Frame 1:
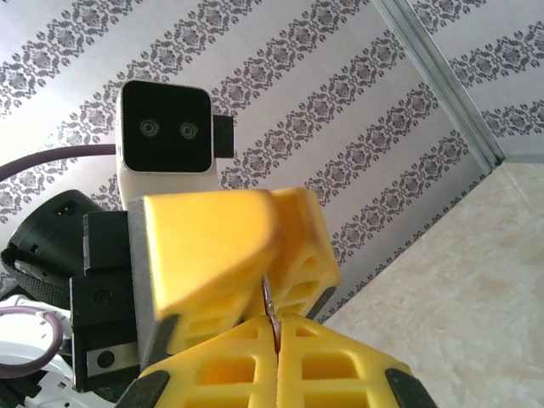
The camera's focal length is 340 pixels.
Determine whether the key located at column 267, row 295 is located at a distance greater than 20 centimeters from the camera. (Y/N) N
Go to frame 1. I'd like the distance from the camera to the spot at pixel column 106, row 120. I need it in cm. Maybe 64.2 centimeters.
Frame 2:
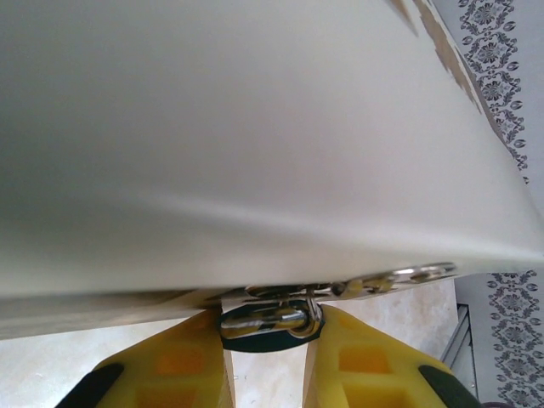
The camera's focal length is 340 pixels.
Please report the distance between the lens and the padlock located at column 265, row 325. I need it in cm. The depth is 7.3 centimeters.
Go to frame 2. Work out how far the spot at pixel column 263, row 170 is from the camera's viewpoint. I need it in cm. I'd say 4.3 centimeters.
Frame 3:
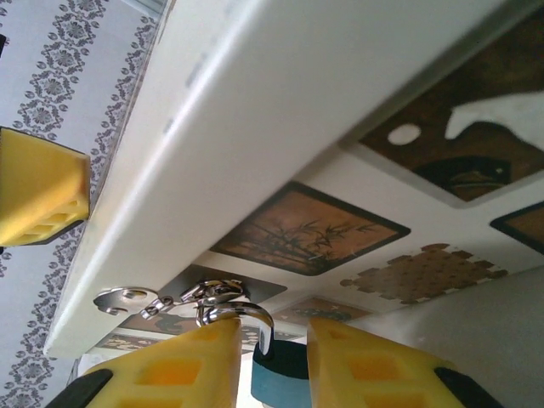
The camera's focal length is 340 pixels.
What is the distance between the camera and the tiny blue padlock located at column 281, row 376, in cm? About 9.8 centimeters.
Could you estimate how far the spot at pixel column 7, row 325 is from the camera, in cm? Estimated at 62.3 centimeters.
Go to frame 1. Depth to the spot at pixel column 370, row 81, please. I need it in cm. Somewhere near 71.5 centimeters.
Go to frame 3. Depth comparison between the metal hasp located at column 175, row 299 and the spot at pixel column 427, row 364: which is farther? The metal hasp located at column 175, row 299 is the farther one.
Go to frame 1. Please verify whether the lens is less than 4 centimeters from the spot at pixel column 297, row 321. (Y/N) N
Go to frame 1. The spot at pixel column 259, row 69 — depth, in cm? Its depth is about 67.7 centimeters.
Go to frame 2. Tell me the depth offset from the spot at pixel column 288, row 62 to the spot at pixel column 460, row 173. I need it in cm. The gap is 2.3 centimeters.
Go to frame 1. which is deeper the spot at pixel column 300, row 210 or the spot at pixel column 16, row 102 It would be the spot at pixel column 16, row 102.
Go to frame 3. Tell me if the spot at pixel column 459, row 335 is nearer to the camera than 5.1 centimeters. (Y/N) N
